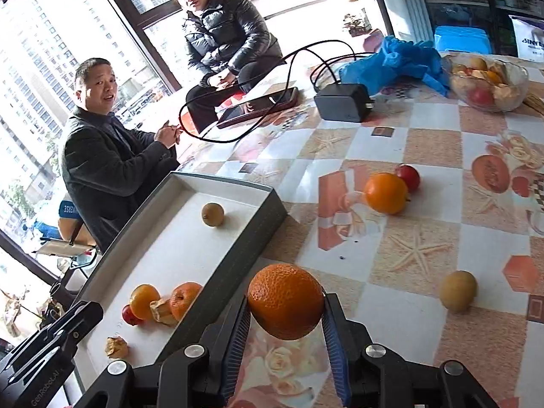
Would denying that the orange near column 284, row 295 is to the right of the brown-yellow fruit near column 456, row 291 be a mistake?
No
To slide the blue plastic bag near column 397, row 59 away from the centre of the photo, which side of it should you push on, right or left?
Left
To swap the brown-yellow fruit near column 456, row 291 and the orange near column 284, row 295, which way should someone at the camera slide the orange near column 284, row 295, left or right?
Right
Moving the tray near column 166, row 247 away from the photo's centre by pushing: which side is the pusher on, left or right?
Right
